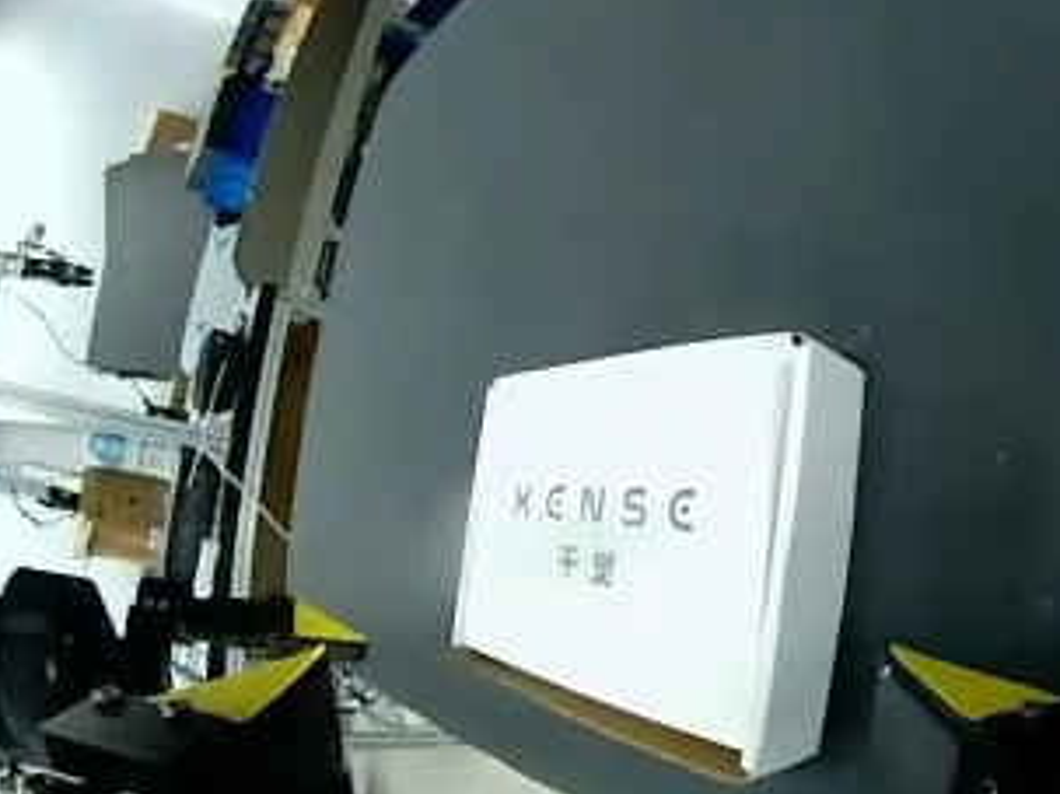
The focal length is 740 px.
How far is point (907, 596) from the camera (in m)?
0.22
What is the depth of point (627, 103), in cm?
41.1
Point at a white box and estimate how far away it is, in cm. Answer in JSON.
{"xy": [662, 494], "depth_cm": 25.9}
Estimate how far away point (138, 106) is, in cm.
281.8
